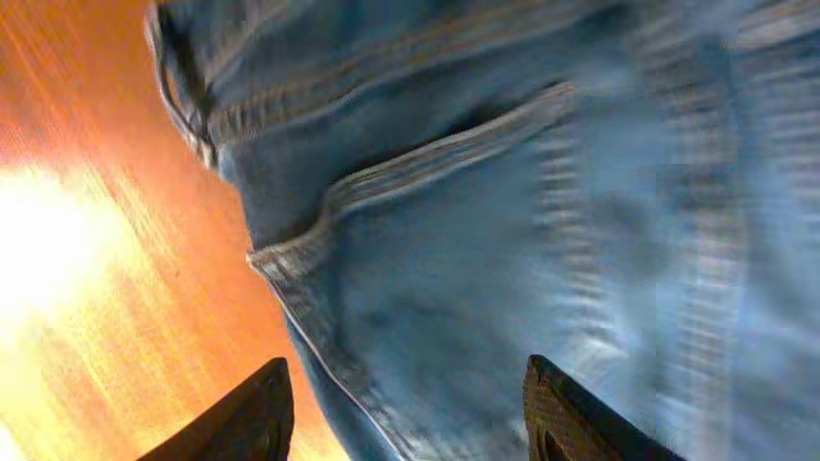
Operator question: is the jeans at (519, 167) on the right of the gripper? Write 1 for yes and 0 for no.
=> 1
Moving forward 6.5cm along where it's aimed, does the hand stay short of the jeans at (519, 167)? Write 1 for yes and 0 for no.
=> 1
